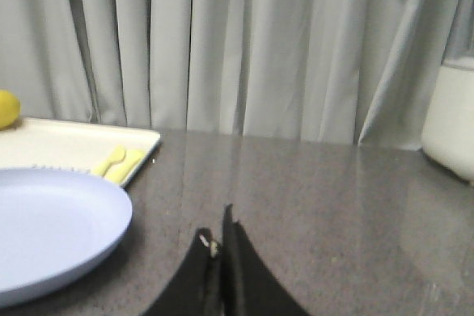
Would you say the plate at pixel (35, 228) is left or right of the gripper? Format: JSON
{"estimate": "left"}
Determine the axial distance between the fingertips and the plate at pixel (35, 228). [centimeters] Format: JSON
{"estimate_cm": 23.9}
